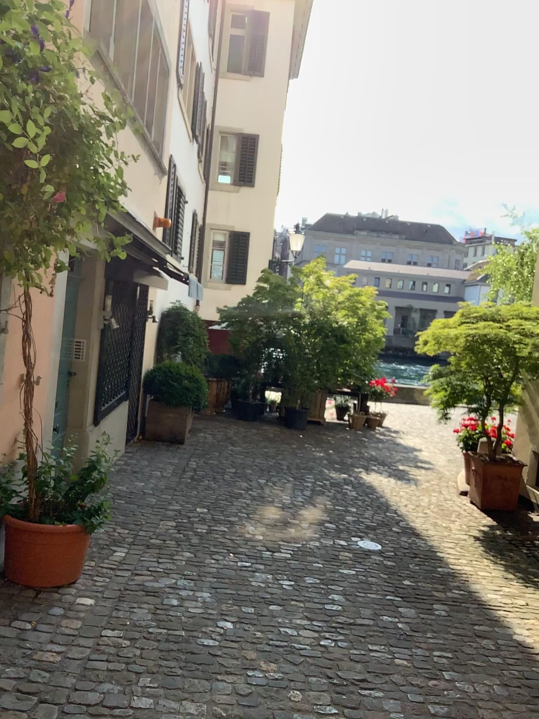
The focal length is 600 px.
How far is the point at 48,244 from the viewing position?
2.73 meters

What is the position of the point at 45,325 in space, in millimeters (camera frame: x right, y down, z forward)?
(-1447, -202, 3855)

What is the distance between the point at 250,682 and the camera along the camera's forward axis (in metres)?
2.58

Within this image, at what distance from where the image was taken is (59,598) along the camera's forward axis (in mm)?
3166

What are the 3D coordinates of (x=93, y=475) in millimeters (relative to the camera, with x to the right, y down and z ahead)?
(-1058, 696, 3574)

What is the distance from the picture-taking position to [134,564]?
3764mm

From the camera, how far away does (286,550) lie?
4.43 metres

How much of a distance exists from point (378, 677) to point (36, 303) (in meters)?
2.80

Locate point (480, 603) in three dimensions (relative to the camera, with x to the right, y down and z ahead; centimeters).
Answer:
(132, 155, 378)

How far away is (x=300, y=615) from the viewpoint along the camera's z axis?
3303mm

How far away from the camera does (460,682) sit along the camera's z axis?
2797 millimetres

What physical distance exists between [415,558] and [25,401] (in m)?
3.02

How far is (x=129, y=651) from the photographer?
270 cm

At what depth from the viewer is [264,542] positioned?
456 centimetres
